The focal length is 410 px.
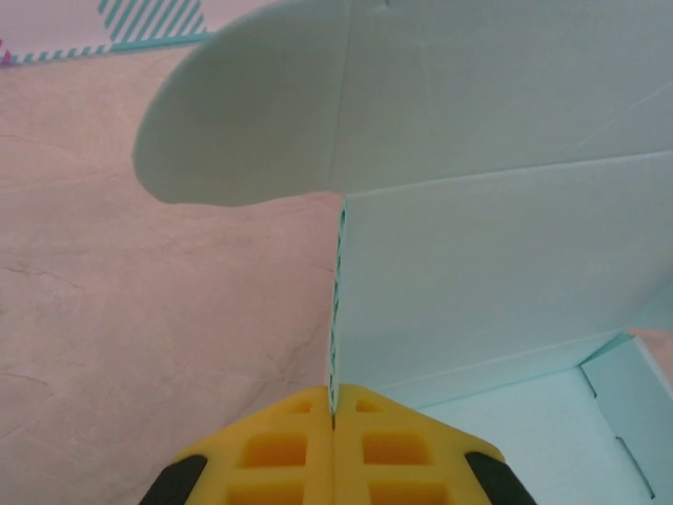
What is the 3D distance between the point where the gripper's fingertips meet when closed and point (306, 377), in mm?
123

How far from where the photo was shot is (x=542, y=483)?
0.184m

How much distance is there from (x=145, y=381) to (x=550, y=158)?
0.672 ft

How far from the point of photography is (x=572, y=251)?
129mm

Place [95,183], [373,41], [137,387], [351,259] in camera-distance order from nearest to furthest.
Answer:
[373,41], [351,259], [137,387], [95,183]

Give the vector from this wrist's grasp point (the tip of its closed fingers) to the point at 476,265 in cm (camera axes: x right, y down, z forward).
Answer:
(4.2, -3.2, 2.7)

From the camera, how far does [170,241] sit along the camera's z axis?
0.838ft

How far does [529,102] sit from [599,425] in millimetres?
187

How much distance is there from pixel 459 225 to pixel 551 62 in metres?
0.042

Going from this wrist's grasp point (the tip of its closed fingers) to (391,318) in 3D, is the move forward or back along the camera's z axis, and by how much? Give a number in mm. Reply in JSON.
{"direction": "forward", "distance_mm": 34}

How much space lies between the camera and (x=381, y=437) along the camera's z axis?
2.78 inches

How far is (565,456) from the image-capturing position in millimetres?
189

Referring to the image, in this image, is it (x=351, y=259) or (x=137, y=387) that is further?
(x=137, y=387)

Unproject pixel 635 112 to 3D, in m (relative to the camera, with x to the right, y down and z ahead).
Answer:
(0.065, -0.030, 0.087)

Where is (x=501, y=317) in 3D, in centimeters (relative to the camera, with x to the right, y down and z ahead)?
(6.2, 2.3, 15.0)

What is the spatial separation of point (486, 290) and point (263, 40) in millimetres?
106

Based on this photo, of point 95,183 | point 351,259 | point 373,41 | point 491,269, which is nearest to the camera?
point 373,41

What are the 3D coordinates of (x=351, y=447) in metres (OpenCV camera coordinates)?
(0.003, 0.031, 0.065)

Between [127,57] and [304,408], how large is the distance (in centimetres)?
38.1

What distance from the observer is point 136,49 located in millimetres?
365

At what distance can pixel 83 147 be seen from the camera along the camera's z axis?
29.7 centimetres

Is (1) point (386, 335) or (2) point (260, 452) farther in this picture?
(1) point (386, 335)

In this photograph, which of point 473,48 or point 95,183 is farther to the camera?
point 95,183

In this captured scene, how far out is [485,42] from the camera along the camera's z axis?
0.212 ft

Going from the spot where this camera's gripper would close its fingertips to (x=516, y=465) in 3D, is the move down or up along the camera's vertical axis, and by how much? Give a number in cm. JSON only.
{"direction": "down", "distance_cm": 6.2}

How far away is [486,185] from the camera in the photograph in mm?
94

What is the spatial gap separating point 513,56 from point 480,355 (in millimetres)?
131
